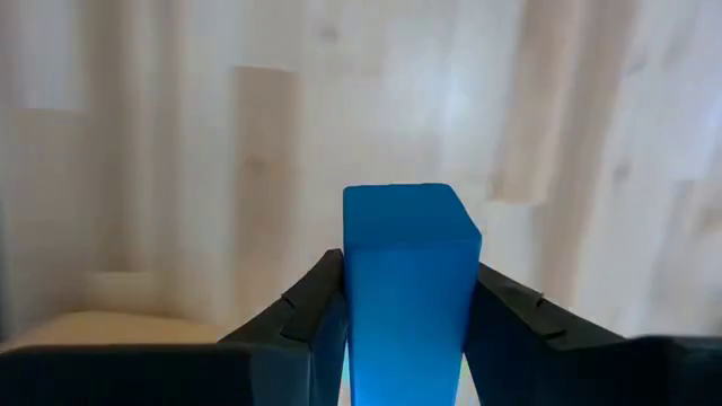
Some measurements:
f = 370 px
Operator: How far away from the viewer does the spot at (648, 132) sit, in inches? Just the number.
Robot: 10.5
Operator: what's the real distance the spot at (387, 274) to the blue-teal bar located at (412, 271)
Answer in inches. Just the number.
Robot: 0.2
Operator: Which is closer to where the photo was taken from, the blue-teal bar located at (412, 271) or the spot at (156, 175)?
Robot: blue-teal bar located at (412, 271)
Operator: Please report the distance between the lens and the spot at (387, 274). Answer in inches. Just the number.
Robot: 3.1
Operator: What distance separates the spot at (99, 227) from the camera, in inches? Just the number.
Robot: 9.0
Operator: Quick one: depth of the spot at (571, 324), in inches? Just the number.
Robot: 2.5
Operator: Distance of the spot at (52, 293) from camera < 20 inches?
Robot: yep
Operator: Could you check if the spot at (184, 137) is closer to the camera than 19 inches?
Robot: yep
